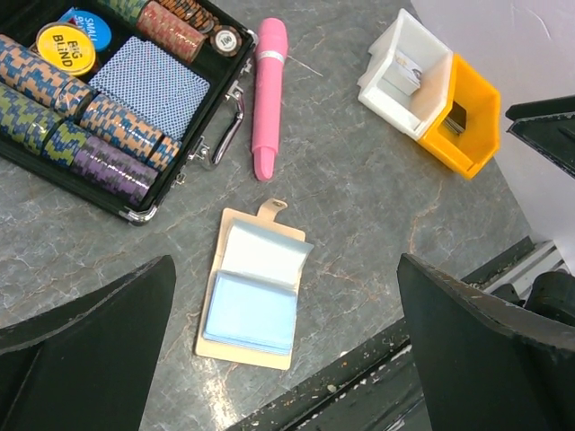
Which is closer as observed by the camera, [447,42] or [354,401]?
[354,401]

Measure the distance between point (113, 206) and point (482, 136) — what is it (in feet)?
1.949

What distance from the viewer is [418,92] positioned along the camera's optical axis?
66.7 centimetres

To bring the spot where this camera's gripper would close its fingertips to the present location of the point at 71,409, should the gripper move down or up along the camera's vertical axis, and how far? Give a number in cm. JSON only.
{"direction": "down", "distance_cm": 2.0}

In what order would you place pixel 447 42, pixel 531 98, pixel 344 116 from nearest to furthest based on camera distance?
pixel 344 116
pixel 531 98
pixel 447 42

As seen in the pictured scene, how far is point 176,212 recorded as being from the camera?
1.345 feet

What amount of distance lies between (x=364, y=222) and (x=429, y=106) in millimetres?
231

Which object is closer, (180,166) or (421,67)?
(180,166)

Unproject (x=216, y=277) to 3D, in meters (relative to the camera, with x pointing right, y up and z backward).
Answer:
(-0.072, -0.063, -0.392)

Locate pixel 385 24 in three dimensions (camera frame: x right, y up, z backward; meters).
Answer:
(0.186, 0.362, -0.734)

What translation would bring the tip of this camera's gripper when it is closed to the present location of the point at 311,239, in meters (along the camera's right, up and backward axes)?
(0.030, -0.010, -0.332)

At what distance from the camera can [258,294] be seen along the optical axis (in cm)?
40.8

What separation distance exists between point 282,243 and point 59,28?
0.312 m

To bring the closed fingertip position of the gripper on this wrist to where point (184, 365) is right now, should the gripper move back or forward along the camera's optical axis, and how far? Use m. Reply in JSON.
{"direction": "forward", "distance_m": 0.214}

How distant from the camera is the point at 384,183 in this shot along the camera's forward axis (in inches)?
22.80

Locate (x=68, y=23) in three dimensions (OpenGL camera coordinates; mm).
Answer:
(-221, 193, -392)

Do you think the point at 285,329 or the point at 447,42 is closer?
the point at 285,329

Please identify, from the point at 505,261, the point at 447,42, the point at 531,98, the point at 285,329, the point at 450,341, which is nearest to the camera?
the point at 450,341

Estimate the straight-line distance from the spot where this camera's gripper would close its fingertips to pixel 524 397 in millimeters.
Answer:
92

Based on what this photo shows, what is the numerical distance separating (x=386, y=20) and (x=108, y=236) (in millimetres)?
648

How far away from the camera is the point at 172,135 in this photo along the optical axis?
15.88 inches

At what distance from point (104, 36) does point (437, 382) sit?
465 mm

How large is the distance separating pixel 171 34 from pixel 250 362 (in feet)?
1.195

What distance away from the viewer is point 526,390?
69 mm

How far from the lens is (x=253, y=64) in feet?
1.712

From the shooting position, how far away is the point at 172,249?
15.57 inches

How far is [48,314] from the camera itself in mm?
91
